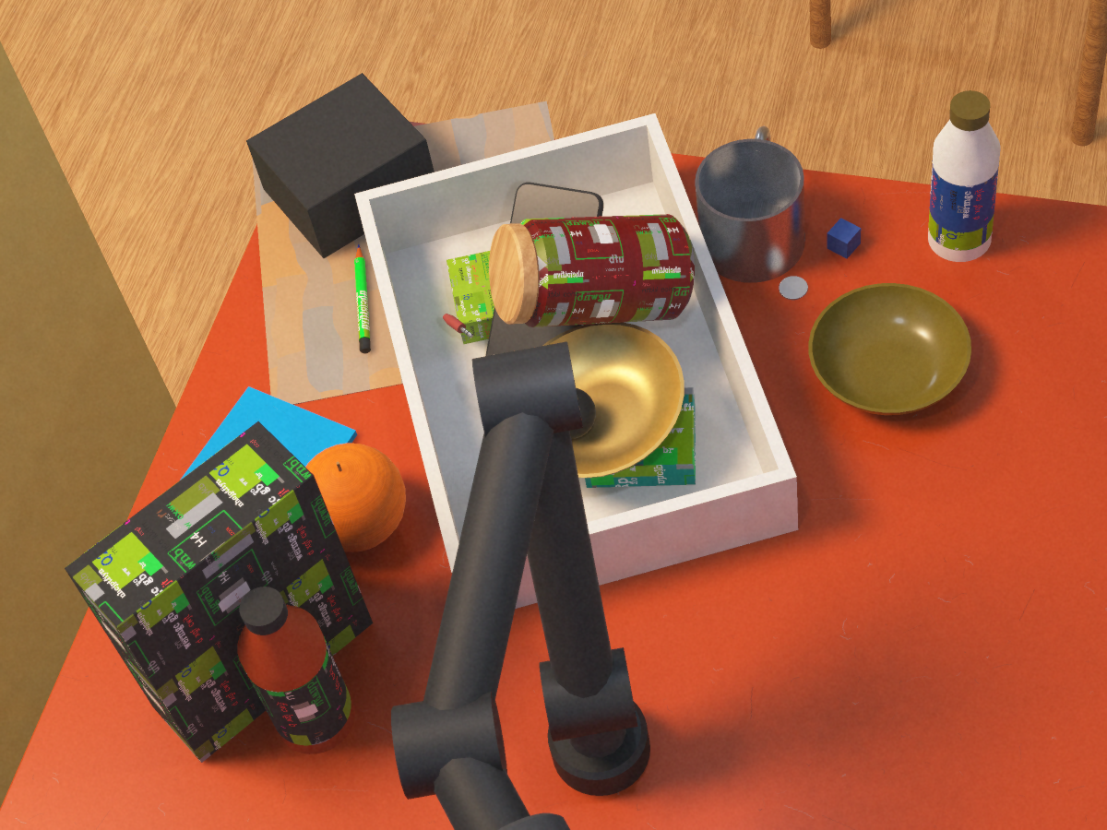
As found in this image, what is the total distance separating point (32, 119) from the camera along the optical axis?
6.407 feet

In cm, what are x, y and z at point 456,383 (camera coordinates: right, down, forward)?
(-7.9, -2.6, 161.9)

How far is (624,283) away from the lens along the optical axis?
4.910 ft

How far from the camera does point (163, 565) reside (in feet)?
4.285

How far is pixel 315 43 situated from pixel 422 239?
118.4 centimetres

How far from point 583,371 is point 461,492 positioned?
13.5cm

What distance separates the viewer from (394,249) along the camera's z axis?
1.703 m

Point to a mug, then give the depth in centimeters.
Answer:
(752, 194), 168.2 centimeters

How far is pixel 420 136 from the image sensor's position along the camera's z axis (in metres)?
1.692

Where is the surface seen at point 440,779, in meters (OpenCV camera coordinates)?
(-0.064, 0.207, 1.126)

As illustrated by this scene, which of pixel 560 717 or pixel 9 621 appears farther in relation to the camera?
pixel 9 621

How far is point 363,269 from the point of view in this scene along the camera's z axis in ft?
5.549

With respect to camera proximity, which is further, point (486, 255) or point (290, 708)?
point (486, 255)

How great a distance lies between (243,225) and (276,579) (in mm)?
1319

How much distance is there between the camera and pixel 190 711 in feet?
4.604

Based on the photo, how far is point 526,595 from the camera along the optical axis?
1485 mm

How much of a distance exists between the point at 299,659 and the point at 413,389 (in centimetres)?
26.7

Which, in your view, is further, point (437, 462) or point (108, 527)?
point (108, 527)
